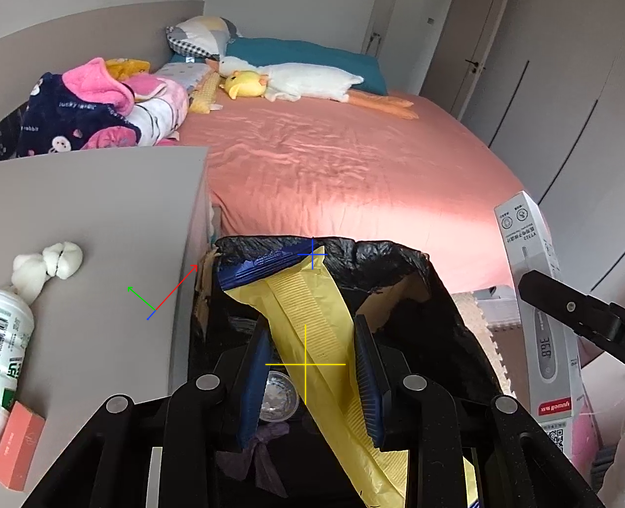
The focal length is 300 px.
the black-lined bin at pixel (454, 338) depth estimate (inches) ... 14.0
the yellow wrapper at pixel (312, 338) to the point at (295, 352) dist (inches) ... 0.3
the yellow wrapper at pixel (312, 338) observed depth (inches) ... 4.1
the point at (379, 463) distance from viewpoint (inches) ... 3.6
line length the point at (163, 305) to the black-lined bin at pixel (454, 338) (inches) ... 13.3
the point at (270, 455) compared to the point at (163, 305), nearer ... point at (163, 305)
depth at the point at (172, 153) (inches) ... 14.0
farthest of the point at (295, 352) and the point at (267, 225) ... point at (267, 225)
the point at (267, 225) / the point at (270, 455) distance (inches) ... 23.8
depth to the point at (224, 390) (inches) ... 2.9
